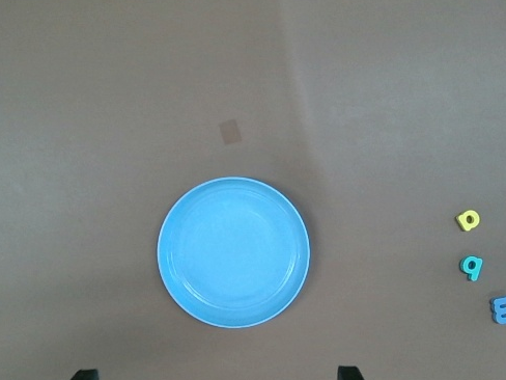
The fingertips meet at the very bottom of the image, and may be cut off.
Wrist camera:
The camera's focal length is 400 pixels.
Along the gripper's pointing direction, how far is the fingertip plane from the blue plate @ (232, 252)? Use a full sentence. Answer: The fingertips would draw even with the blue plate after a forward move of 37.7 cm.
